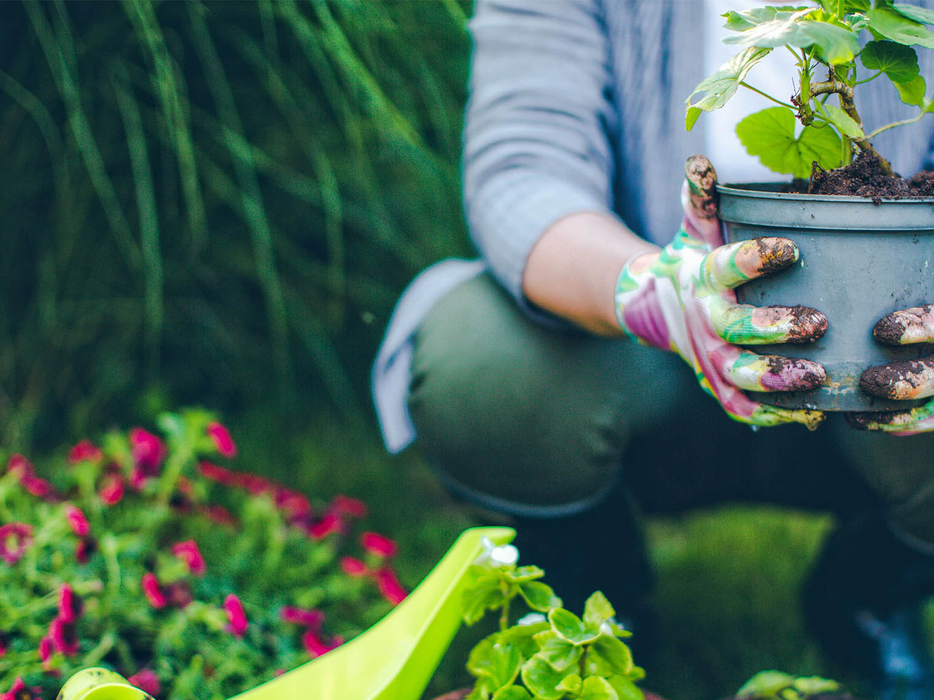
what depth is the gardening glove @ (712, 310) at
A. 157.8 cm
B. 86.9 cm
B.
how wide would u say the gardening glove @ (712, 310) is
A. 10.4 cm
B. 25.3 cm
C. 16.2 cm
A.
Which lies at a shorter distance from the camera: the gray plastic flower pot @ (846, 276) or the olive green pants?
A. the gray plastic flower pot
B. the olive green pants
A.
